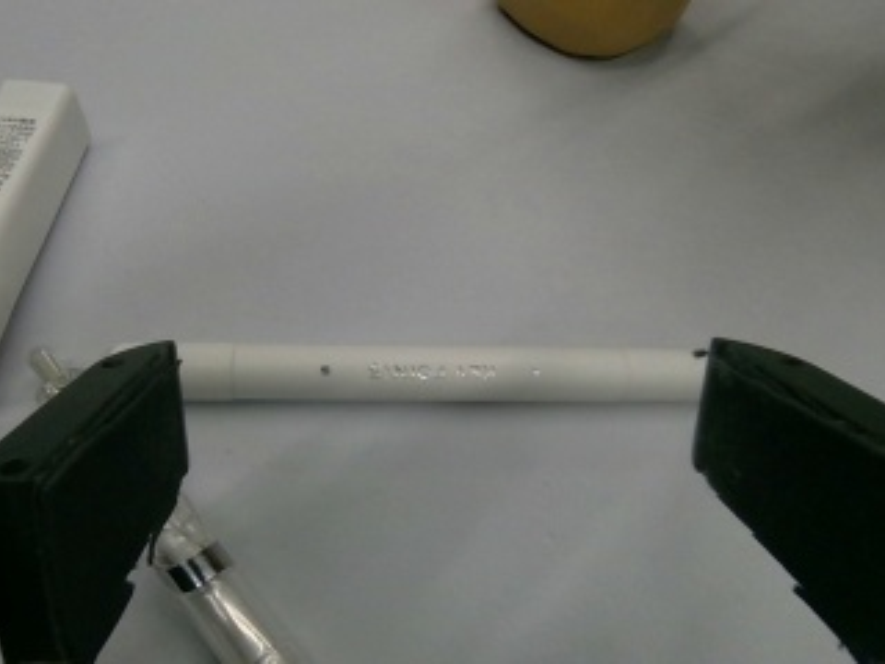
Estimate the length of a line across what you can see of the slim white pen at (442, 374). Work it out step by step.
Actual size ≈ 1.2 cm
Opposite edges: (442, 347), (442, 399)
Apparent size = 399 - 347 = 52 px
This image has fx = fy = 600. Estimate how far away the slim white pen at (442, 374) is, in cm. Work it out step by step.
Depth = focal length · actual size / apparent size = 600 · 1.2 / 52 = 13.8 cm
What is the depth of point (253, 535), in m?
0.12
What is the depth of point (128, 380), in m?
0.08
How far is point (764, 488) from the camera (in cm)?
7.5
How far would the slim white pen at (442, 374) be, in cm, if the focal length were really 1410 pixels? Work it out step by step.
Depth = focal length · actual size / apparent size = 1410 · 1.2 / 52 = 32.5 cm
